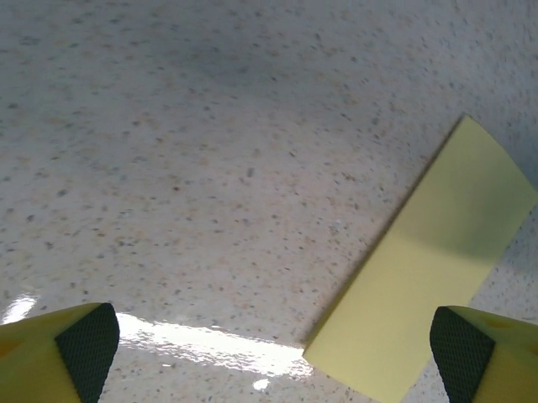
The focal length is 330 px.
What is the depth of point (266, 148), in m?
0.185
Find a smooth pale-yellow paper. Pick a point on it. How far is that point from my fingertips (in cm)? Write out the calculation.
Where the fingertips would meet: pixel (273, 321), depth ≈ 9.3 cm
Smooth pale-yellow paper: pixel (455, 227), depth ≈ 23.1 cm
Ahead = object depth - fingertip depth = 23.1 - 9.3 = 13.8 cm
Right of the fingertips ≈ 13.1 cm
Down from the fingertips ≈ -1.6 cm
Total distance = √(ahead² + right² + down²) = √(13.8² + 13.1² + (-1.6)²) = 19.1 cm
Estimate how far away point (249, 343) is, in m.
0.197
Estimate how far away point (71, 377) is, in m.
0.075
